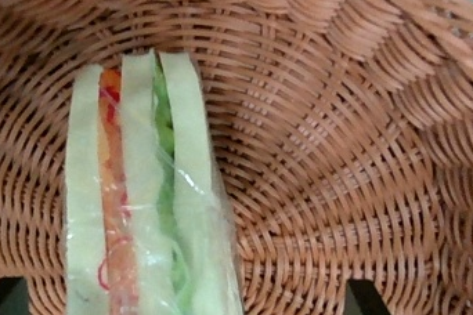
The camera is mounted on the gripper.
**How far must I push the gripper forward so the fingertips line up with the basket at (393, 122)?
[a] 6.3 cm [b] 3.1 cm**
[a]

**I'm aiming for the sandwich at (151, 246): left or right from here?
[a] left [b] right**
[a]

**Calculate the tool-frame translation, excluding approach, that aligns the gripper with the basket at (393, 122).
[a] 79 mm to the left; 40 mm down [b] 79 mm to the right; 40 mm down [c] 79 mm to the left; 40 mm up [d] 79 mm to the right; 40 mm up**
[d]

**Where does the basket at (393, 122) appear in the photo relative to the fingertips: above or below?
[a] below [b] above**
[b]

